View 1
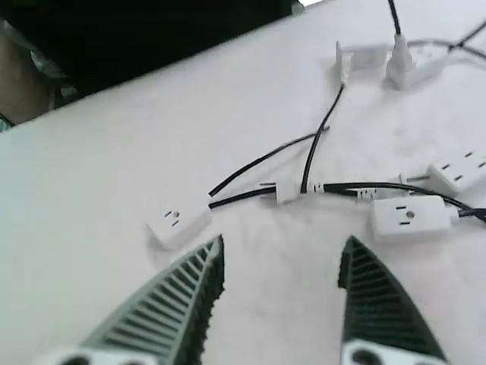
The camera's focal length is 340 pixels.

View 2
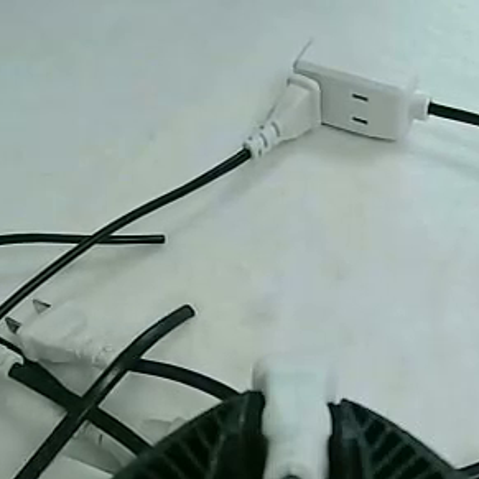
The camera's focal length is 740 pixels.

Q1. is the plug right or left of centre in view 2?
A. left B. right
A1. B. right

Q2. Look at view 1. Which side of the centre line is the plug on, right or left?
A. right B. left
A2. A. right

